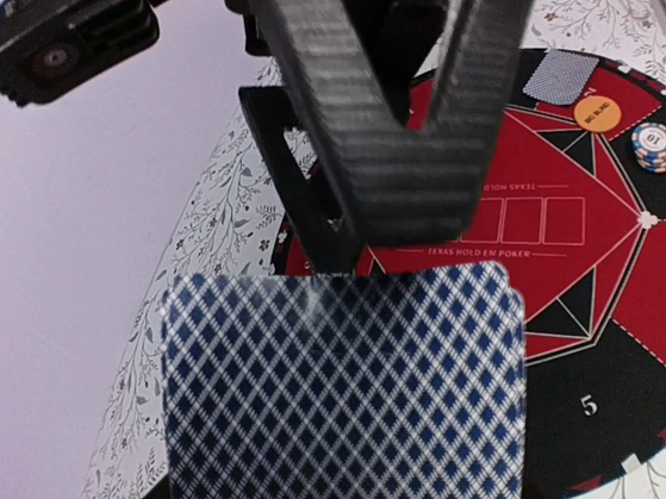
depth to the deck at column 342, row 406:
6 centimetres
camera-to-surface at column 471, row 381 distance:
6 centimetres
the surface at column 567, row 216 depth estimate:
30 centimetres
